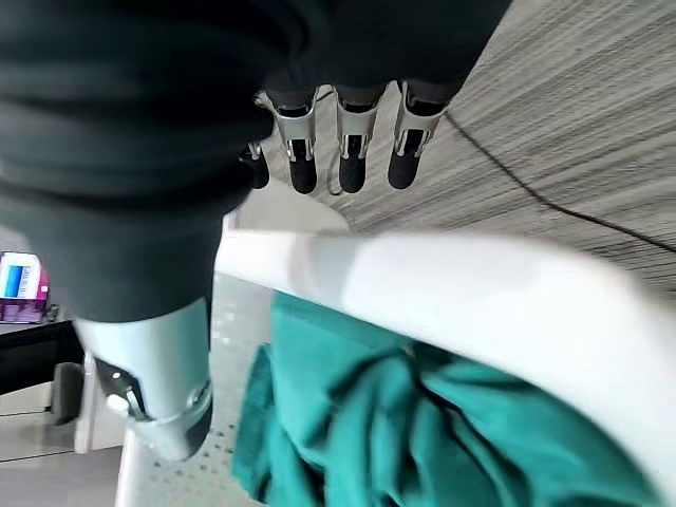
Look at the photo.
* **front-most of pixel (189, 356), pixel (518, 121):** Pixel (189, 356).
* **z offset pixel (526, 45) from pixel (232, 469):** 13.9 in.
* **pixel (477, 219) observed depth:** 24.9 in.
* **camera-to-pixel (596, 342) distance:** 3.0 in.
